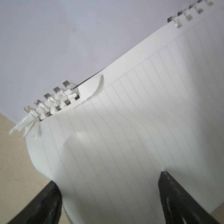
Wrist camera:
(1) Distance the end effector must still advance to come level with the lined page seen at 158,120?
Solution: Roughly 22 millimetres.
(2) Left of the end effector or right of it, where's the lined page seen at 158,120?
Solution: Right.
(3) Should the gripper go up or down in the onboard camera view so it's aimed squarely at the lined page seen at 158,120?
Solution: Up.
